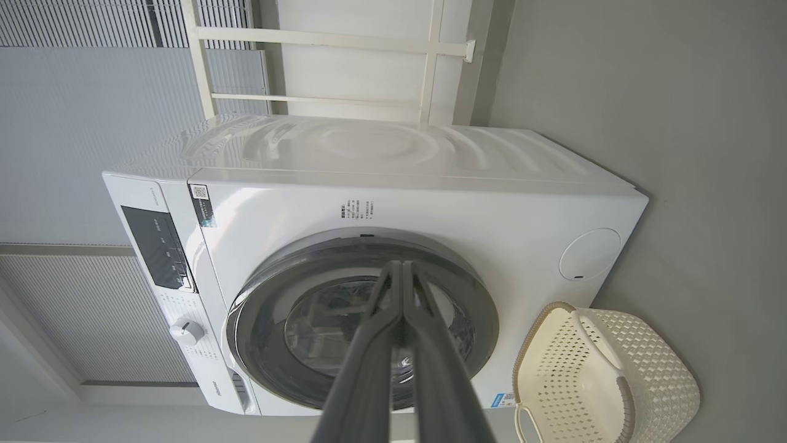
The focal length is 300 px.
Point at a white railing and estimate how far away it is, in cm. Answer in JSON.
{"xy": [430, 47], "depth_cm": 100.2}
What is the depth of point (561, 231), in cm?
45.7
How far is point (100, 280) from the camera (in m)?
1.369
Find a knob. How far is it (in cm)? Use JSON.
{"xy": [187, 333], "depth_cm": 50.5}
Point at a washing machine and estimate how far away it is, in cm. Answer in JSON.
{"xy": [274, 203], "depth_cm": 40.5}
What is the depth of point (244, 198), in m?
0.397
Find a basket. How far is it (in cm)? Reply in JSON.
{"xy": [605, 385], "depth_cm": 56.1}
